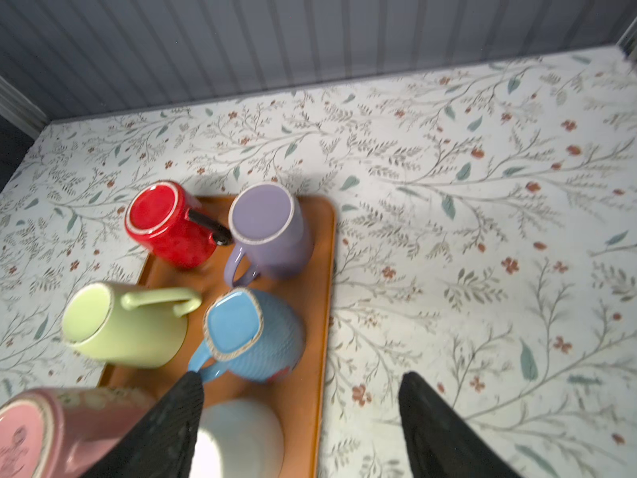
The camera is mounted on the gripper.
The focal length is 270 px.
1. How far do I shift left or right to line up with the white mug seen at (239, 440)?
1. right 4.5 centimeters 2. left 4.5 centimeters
2
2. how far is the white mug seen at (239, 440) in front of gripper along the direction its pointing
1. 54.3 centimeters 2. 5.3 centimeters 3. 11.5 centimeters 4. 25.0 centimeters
2
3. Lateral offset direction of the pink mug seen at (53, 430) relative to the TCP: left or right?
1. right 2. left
2
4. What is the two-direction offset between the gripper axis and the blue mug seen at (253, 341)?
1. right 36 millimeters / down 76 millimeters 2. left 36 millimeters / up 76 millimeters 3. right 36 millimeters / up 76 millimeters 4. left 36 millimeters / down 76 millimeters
4
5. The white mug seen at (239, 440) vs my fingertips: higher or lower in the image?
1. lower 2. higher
1
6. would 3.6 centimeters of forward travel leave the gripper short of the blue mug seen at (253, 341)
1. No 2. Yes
2
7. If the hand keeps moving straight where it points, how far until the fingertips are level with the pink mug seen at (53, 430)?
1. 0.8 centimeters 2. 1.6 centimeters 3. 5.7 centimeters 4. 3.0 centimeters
3
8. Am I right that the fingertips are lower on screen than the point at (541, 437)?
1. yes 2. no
2
